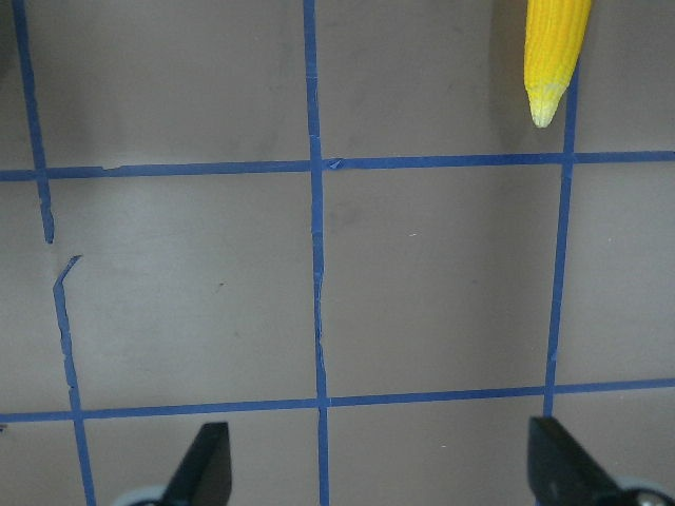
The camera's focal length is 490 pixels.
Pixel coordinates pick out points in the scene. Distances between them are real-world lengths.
Q: distance between the spot at column 92, row 161 and the spot at column 224, row 21? -> 16.9 cm
what is distance of the spot at column 242, row 383 to the camera -> 49.2 cm
Camera-to-spot at column 103, row 212 range? -> 44.6 cm
Estimate how far from the lens the spot at column 74, row 143 is. -> 43.1 cm
If I'm looking through this camera, how far away is the spot at column 89, row 109? -> 42.5 cm
What distance separates the spot at column 165, row 146 from the camera? -> 43.6 cm
